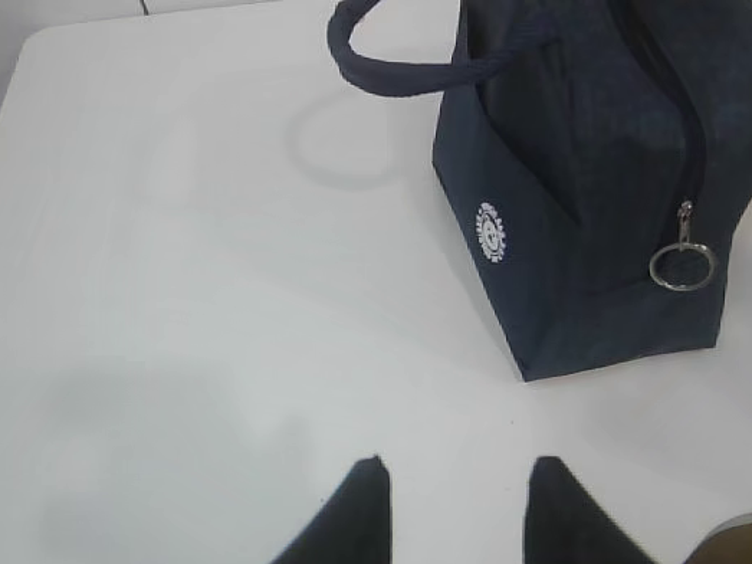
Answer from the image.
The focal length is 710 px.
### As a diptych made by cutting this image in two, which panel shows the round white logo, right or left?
Right

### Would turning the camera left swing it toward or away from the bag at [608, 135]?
Away from

